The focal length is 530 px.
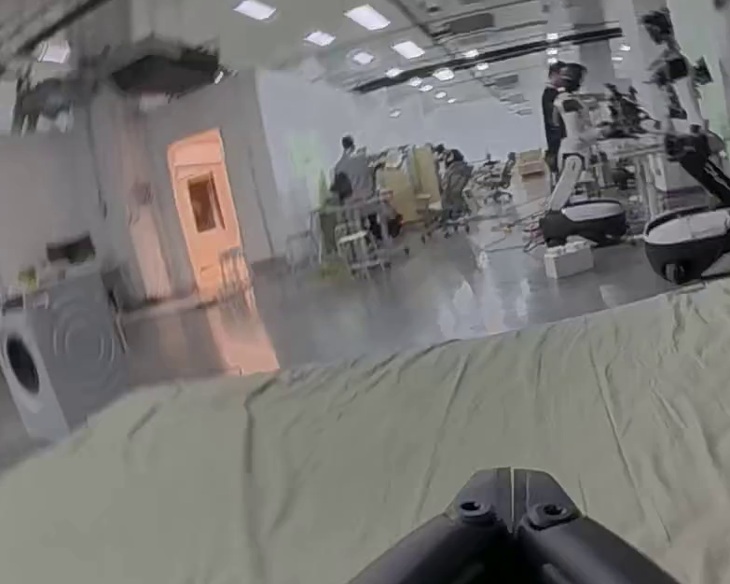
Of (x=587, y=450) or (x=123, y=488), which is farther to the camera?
(x=123, y=488)

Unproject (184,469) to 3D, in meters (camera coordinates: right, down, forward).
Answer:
(-0.360, 0.336, 0.969)

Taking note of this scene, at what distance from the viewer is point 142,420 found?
4.674 feet

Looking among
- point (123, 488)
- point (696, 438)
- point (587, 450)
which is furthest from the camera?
point (123, 488)

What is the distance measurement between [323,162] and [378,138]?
844 millimetres

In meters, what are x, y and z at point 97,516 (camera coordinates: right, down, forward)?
(-0.530, 0.418, 0.896)

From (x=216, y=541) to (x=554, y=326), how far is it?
700 millimetres

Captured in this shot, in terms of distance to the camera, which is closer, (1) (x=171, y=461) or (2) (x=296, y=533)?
(2) (x=296, y=533)

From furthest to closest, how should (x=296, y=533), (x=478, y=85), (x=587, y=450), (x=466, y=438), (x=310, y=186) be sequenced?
(x=310, y=186) → (x=478, y=85) → (x=466, y=438) → (x=296, y=533) → (x=587, y=450)

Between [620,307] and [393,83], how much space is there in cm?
659.2

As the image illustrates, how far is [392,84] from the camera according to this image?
6.860 meters

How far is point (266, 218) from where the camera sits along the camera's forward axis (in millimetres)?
7426

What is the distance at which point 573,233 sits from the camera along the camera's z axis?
335.4 cm

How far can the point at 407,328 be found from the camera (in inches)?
125.90

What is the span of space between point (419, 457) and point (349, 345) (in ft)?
8.530

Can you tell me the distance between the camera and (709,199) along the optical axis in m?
2.356

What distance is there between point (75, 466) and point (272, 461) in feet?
2.359

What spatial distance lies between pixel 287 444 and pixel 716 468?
0.691m

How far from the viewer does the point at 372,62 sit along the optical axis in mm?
6983

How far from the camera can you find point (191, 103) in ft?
23.680

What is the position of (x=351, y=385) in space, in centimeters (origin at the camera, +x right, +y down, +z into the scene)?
(-3.1, 19.1, 108.7)

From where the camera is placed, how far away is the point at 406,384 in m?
0.977

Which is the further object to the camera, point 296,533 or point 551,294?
point 551,294
